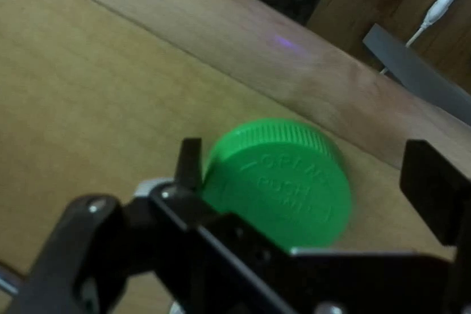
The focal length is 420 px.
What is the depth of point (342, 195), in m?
0.161
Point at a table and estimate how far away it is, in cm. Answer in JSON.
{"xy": [44, 69], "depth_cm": 16.1}
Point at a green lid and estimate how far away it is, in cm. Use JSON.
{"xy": [279, 189], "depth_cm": 15.9}
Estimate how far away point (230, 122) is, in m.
0.168
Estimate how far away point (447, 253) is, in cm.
19.2
